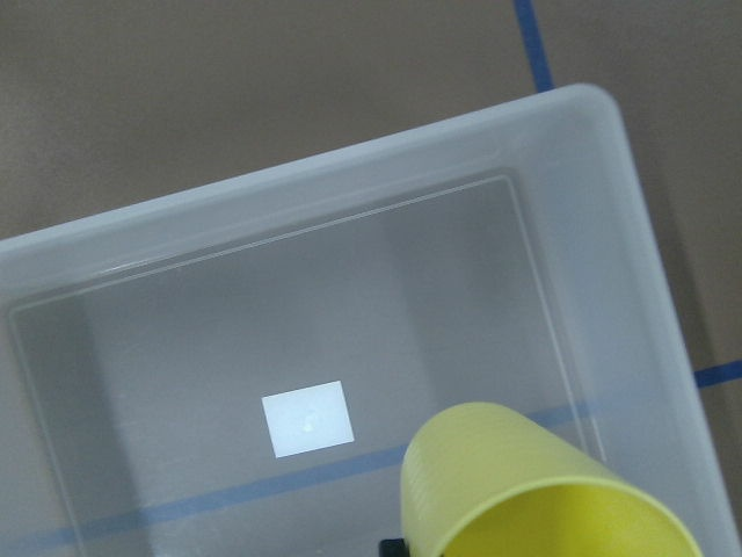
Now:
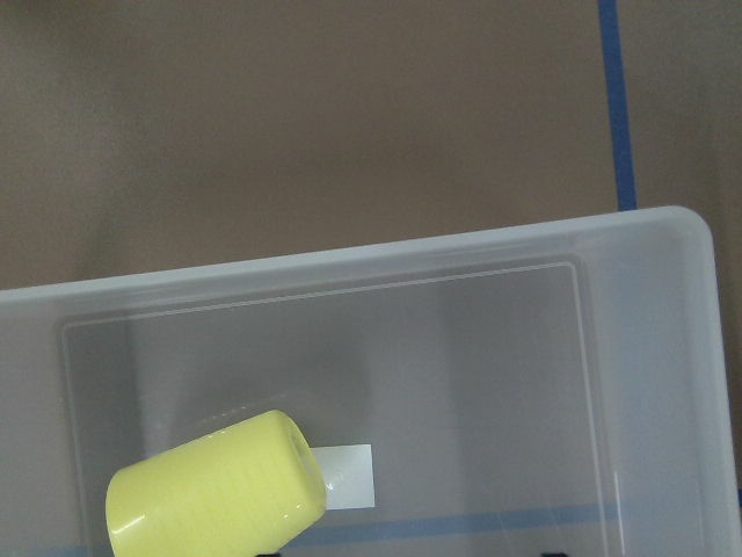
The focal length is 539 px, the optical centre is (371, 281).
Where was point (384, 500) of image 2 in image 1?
[361, 433]
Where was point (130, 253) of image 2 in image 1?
hidden
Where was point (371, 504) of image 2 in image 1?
[350, 438]
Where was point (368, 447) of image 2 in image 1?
[337, 383]
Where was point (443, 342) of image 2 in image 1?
[395, 270]
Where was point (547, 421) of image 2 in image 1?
[506, 331]
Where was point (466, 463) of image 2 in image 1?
[435, 384]
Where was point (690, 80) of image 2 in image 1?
out of view
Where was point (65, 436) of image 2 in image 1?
[30, 425]
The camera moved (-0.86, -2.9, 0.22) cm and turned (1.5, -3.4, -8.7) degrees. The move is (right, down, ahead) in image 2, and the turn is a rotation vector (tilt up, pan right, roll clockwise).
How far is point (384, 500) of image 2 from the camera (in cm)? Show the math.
Same point in image 1: (361, 433)
Lens distortion: small
With the camera's turn undone = (361, 433) rotated by (-1.5, 3.4, 8.7) degrees = (369, 447)
Parallax in y = 447 - 500 = -53 px
Pixels from centre = 447 - 281 = 166 px
Depth = (focal length * move down - pixels from centre * move ahead) / parallax = (539 * (-2.9) - 166 * 0.22) / (-53) = (-1563.1 - 36.52) / (-53) = -1599.62 / (-53) = 30.2 cm
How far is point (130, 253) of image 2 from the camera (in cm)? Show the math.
Same point in image 1: hidden, so can't triangulate
Depth by eye ≈ 30.8 cm
